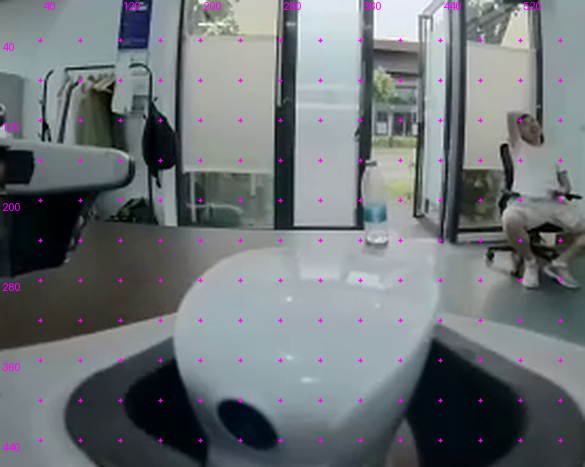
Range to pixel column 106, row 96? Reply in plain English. Pixel column 106, row 96 sits 6.7 feet from the camera.
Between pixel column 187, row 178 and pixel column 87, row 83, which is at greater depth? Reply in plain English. Of the pair pixel column 187, row 178 and pixel column 87, row 83, the one farther out is pixel column 187, row 178.
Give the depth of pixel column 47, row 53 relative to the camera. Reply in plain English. The distance from the camera to pixel column 47, row 53 is 7.3 feet.
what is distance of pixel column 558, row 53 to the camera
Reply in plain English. Pixel column 558, row 53 appears at a camera distance of 6.6 feet.
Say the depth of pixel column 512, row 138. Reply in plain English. Pixel column 512, row 138 appears at a camera distance of 7.1 feet.
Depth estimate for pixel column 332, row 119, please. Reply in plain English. From the viewpoint of this photo, pixel column 332, row 119 is 8.6 feet away.
